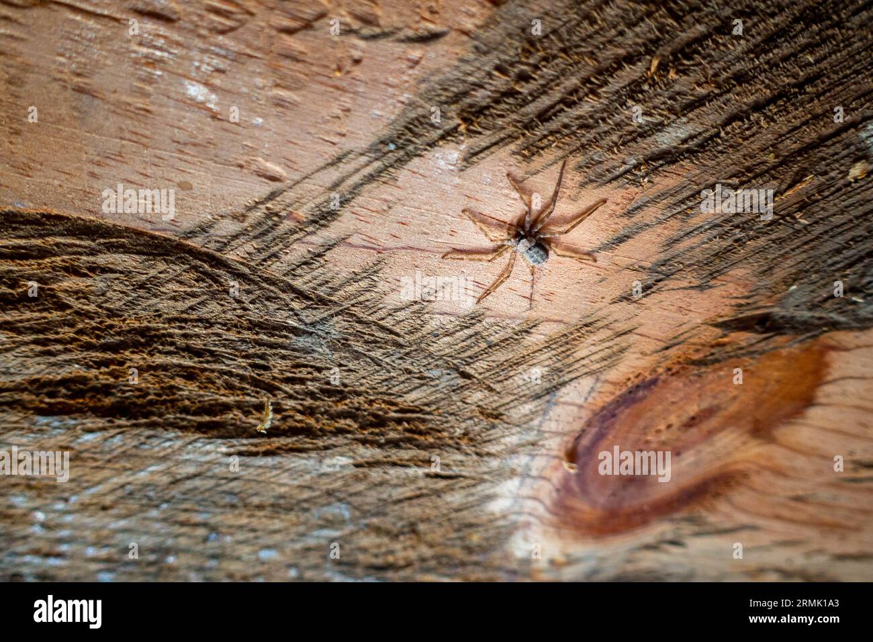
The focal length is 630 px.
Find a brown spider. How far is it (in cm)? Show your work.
Pixel: (526, 237)
Edge pixels: (444, 258), (605, 202)
Size in pixels = sqrt((605 - 444)**2 + (258 - 202)**2) = 170 px
Actual size ~ 2.5 cm
Depth = focal length * actual size / size in pixels = 630 * 2.5 / 170 = 9.3 cm
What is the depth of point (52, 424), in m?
0.109
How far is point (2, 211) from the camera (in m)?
0.091
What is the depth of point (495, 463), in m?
0.126
